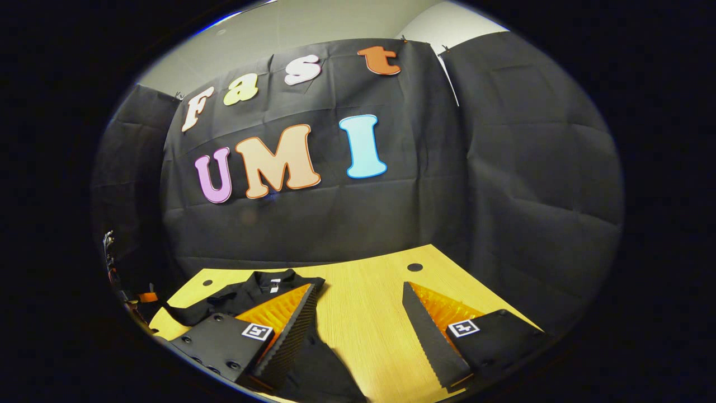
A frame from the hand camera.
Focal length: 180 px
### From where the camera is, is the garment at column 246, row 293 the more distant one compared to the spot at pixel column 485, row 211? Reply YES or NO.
NO

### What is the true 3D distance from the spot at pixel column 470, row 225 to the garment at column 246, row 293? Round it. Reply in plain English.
In the real scene, the spot at pixel column 470, row 225 and the garment at column 246, row 293 are separated by 102 centimetres, point to point.

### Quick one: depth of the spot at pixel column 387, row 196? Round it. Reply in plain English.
From the viewpoint of this photo, the spot at pixel column 387, row 196 is 73 centimetres away.

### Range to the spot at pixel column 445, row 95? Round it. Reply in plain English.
The range from the camera to the spot at pixel column 445, row 95 is 63 centimetres.

